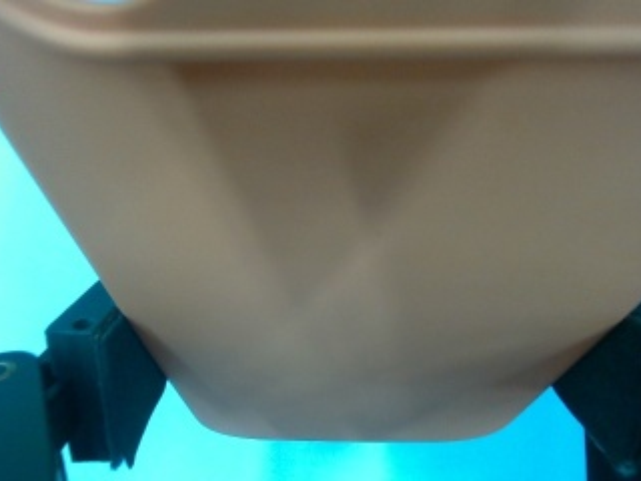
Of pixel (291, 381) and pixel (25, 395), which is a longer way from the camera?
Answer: Pixel (291, 381)
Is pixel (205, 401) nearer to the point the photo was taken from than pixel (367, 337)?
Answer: Nope
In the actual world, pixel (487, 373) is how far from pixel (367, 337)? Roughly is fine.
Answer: About 26 mm
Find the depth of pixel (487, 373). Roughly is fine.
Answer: About 78 mm
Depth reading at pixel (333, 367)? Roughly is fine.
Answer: About 77 mm
